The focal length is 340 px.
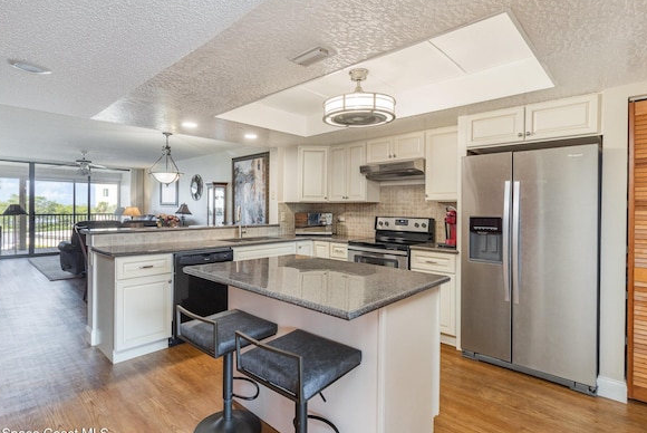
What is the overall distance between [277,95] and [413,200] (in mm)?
2016

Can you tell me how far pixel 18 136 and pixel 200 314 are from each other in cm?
491

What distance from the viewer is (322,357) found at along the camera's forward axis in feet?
4.88

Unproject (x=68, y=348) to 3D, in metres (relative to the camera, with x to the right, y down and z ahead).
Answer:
(-2.30, 1.19, 3.02)

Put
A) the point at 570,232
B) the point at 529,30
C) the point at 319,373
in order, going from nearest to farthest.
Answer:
1. the point at 319,373
2. the point at 529,30
3. the point at 570,232

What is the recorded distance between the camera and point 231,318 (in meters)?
1.96

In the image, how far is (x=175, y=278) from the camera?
308cm

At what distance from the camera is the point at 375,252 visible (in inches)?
148

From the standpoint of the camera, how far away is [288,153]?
488 centimetres

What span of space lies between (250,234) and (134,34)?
307 centimetres

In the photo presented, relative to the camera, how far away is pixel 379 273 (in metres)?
1.97

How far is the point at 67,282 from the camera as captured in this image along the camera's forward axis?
5459mm

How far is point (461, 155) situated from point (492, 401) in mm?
1972

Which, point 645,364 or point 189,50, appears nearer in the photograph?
point 189,50

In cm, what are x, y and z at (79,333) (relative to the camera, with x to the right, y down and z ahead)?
(-246, 118, 338)

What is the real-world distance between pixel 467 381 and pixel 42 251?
32.2ft

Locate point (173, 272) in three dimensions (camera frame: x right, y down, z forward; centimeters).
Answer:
(-137, 51, 307)

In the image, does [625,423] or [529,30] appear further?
[625,423]

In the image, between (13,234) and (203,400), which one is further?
(13,234)

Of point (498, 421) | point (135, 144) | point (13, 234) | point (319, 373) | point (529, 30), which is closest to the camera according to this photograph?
point (319, 373)

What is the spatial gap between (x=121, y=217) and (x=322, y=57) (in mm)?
9313

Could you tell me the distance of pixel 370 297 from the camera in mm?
1441

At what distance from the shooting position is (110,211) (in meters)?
9.37
